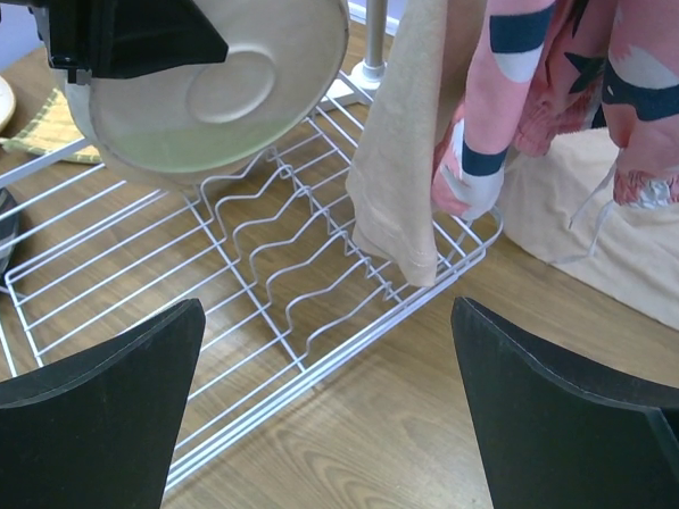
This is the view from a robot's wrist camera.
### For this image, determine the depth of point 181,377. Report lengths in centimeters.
13.1 centimeters

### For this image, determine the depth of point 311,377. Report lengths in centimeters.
32.8 centimeters

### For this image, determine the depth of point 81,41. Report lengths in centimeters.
20.7 centimeters

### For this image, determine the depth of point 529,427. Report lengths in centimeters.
8.8 centimeters

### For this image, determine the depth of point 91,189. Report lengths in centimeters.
52.7 centimeters

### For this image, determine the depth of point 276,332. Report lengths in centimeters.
41.8 centimeters

